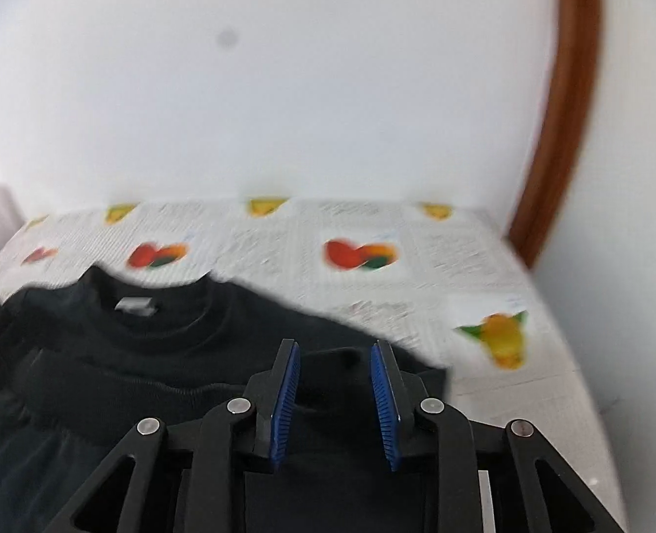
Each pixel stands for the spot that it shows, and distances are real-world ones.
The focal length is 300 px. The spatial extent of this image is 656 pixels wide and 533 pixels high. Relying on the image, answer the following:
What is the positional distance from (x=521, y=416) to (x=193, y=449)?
24.4 cm

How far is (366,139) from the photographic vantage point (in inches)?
15.16

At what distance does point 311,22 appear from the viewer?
0.280 meters

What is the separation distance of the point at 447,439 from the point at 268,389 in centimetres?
5.2

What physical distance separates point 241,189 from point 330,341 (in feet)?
0.937

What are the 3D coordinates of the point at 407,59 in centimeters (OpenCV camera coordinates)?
(10.0, -26.5, 31.2)

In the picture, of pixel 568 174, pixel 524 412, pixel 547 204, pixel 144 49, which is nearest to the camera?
pixel 524 412

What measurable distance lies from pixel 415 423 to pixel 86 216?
57.1cm

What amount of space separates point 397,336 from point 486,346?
8.6 cm

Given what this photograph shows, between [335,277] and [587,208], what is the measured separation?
15.06 inches

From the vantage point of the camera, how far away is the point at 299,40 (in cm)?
29.6

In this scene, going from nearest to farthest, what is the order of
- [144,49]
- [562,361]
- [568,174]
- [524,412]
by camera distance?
[524,412] → [562,361] → [144,49] → [568,174]

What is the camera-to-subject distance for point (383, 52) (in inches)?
12.09

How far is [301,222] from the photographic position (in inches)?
15.18

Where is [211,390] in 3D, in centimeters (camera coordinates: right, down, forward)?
(-8.5, 8.9, 19.4)

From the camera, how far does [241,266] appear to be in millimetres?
320

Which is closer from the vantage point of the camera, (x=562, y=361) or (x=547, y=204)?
(x=562, y=361)

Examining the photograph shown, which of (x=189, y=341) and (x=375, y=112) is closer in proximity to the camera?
(x=189, y=341)

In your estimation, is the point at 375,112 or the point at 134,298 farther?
the point at 375,112

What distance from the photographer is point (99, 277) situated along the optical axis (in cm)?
27.1

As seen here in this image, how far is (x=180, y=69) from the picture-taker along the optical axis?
30.4cm

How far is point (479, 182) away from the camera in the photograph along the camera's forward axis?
1.386 ft

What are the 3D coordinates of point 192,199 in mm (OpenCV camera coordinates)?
(-210, -103, 428)
